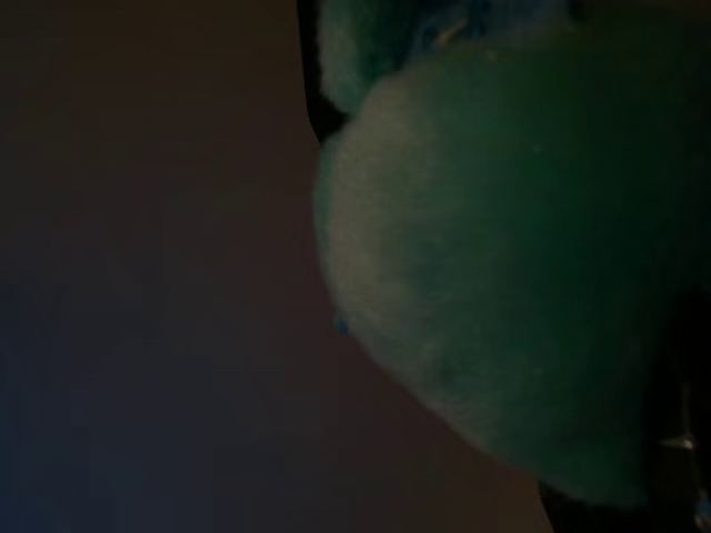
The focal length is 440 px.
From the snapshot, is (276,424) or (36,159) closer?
(36,159)

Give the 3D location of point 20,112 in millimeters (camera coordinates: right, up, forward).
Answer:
(-240, 115, 310)

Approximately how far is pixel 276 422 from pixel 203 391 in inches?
3.20

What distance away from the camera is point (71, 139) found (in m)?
0.327

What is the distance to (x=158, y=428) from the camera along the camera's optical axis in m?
0.376

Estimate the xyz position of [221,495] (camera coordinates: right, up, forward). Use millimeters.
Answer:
(-127, -210, 411)

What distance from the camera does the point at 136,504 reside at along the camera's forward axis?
37.0 cm

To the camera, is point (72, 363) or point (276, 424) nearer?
point (72, 363)

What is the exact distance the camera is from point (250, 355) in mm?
418

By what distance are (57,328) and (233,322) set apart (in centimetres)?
13.7

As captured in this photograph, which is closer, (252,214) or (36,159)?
(36,159)

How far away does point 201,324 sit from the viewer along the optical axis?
0.392 m

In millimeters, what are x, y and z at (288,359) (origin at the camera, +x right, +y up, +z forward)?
(-68, -85, 438)

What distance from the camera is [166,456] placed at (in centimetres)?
38.1

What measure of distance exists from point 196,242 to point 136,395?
138 millimetres

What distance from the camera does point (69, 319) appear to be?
33.4cm

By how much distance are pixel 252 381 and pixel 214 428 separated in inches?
2.08

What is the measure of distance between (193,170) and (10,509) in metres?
0.292

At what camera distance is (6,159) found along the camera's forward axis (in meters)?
0.307

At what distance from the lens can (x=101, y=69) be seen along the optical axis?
0.332 metres

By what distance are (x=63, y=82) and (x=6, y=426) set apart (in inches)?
10.10
